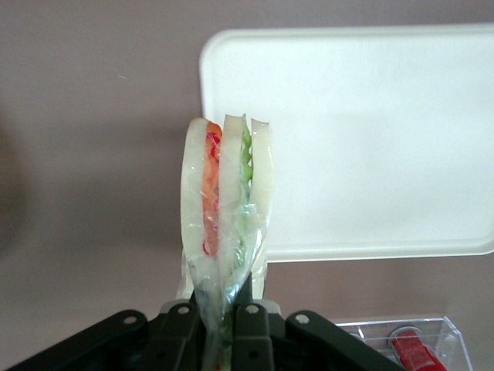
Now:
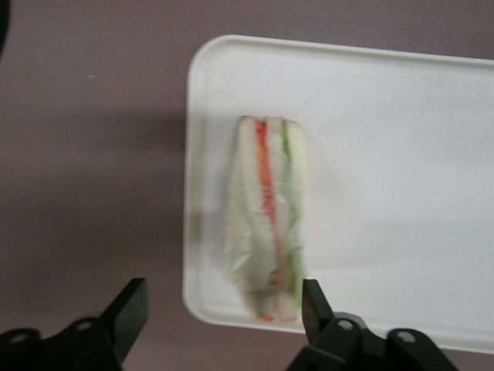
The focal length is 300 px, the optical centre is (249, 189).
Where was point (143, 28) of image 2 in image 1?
[161, 34]
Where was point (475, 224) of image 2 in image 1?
[432, 155]
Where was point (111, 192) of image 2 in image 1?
[148, 168]
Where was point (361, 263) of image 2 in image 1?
[350, 198]
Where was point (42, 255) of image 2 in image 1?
[97, 228]
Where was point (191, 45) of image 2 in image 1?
[200, 43]
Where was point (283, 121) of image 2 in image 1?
moved
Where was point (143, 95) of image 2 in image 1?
[166, 86]
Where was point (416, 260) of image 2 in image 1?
[392, 190]
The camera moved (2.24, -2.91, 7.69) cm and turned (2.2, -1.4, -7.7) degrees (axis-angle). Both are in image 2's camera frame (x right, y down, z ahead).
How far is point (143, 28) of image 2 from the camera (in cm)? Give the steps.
In image 1: (161, 34)
Lens distortion: small
Without the rotation = (161, 34) rotated by (-2.2, 1.4, 7.7) degrees = (191, 40)
Shift in x = 191 − 143 = 48 px
Pixels from centre = 191 − 249 = -58 px
Depth = (focal length × move right − pixels from centre × move ahead) / shift = (300 × 2.24 − (-58) × 7.69) / 48 = (672 − (-446.02)) / 48 = 1118.02 / 48 = 23.3 cm
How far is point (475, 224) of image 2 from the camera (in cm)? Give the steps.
In image 1: (432, 155)
Lens distortion: small
Without the rotation = (432, 155) rotated by (-2.2, 1.4, 7.7) degrees = (444, 192)
Shift in y = 192 − 224 = -32 px
Pixels from centre = 192 − 189 = 3 px
Depth = (focal length × move down − pixels from centre × move ahead) / shift = (300 × (-2.91) − 3 × 7.69) / (-32) = (-873 − 23.07) / (-32) = -896.07 / (-32) = 28.0 cm
